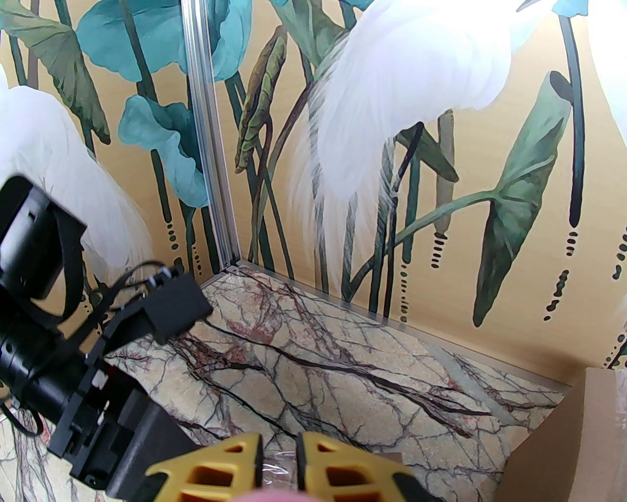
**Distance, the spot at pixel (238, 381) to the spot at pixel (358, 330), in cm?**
Looks like 19.5 centimetres.

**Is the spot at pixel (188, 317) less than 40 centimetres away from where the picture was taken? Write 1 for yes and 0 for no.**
1

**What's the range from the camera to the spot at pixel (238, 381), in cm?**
Roughly 42.2 centimetres from the viewpoint.

